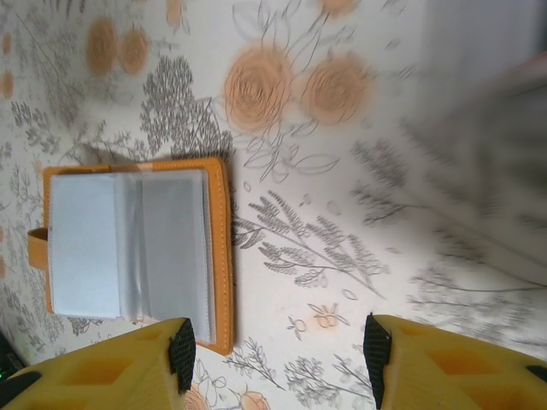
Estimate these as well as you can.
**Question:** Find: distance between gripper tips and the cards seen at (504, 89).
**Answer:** 10.3 centimeters.

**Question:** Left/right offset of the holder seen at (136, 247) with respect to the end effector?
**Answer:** 8.7 centimeters left.

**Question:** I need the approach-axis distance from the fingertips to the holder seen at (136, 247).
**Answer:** 10.9 centimeters.

